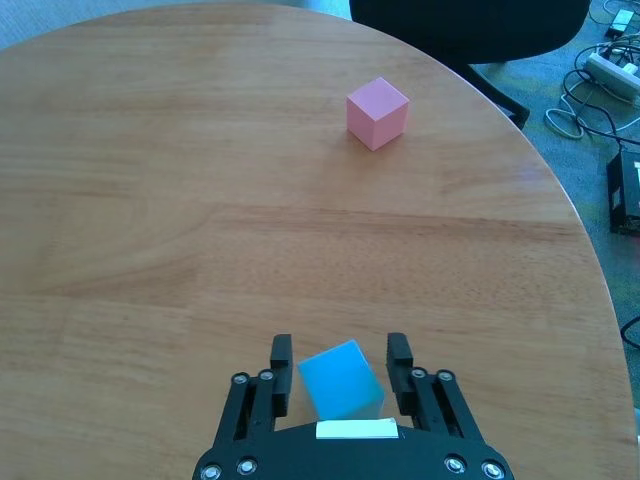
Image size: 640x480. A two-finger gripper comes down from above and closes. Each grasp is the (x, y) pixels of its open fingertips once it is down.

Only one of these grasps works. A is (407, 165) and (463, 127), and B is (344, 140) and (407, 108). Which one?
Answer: B

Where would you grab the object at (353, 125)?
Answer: [[335, 119], [416, 121]]

